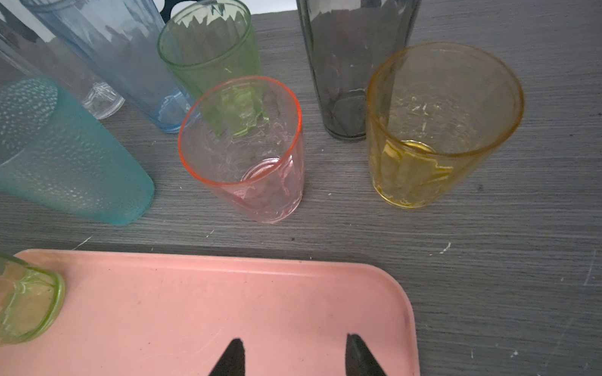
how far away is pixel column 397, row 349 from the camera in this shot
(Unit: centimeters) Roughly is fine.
Close to 17 centimeters.
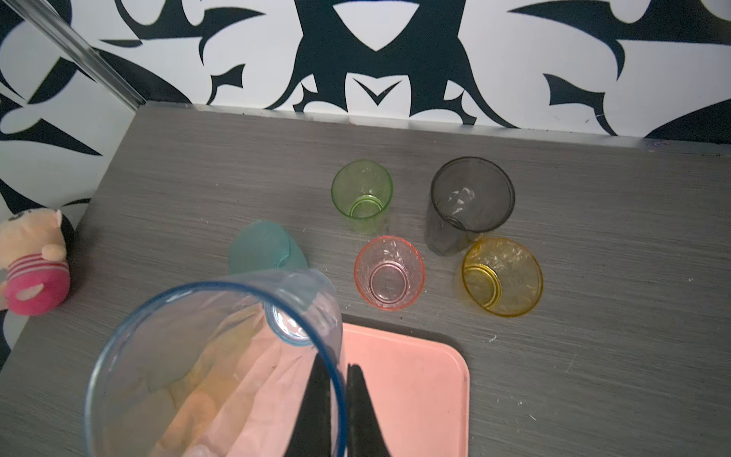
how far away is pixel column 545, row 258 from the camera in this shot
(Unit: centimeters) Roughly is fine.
Close to 37 centimeters.
